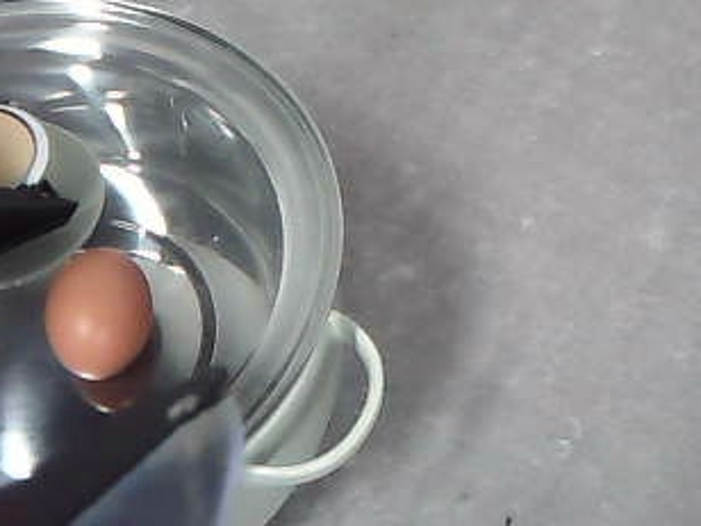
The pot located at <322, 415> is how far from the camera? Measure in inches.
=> Estimated at 17 in.
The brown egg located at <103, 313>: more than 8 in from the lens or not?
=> yes
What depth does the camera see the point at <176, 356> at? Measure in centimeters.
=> 51 cm or so.
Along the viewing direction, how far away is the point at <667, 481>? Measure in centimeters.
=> It's 50 cm away.
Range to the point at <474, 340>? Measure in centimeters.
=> Depth: 54 cm.
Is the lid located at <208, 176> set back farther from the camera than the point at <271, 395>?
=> yes
